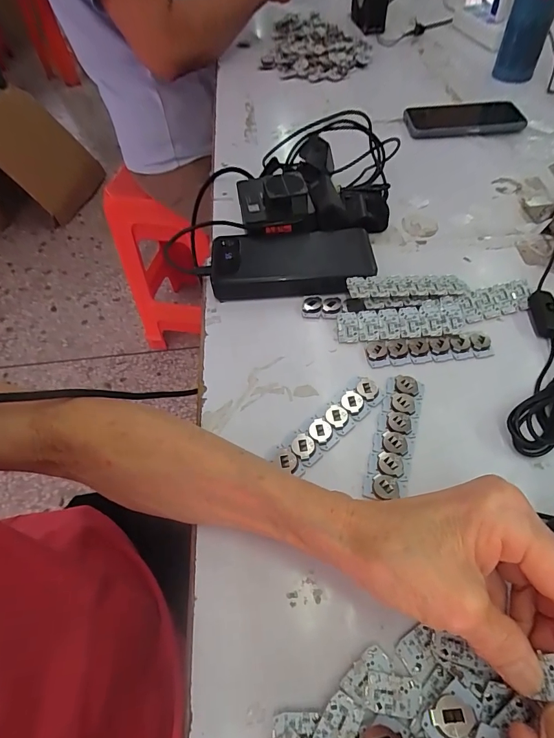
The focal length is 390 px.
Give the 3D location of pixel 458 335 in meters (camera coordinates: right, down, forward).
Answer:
(0.158, -0.026, 0.332)

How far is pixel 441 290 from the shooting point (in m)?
0.35

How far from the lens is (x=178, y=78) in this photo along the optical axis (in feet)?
2.71

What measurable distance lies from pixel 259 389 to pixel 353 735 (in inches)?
8.99

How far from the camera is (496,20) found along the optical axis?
779 mm

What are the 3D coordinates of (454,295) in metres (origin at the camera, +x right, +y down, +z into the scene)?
(0.163, -0.063, 0.354)

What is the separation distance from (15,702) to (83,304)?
5.563 feet

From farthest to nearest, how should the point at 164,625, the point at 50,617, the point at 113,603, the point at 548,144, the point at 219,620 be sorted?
the point at 548,144
the point at 164,625
the point at 113,603
the point at 50,617
the point at 219,620

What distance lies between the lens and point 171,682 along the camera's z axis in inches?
12.52

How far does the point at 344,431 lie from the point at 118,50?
2.940 feet

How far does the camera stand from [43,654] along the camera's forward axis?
0.23 metres

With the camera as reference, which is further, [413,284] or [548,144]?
[548,144]

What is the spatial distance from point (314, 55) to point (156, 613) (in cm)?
90.5

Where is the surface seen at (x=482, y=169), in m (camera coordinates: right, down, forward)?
(0.267, -0.249, 0.520)

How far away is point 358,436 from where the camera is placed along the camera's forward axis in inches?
11.15

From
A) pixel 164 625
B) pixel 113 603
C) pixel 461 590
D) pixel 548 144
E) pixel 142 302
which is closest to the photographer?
pixel 461 590

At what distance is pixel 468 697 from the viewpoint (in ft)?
0.55

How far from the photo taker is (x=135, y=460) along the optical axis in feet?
0.79

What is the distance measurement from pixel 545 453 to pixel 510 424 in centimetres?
3.2

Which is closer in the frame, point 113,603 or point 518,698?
point 518,698

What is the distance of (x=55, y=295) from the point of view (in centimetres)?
178.1

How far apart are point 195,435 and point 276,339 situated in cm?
14.0

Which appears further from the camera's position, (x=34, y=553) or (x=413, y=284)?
(x=413, y=284)
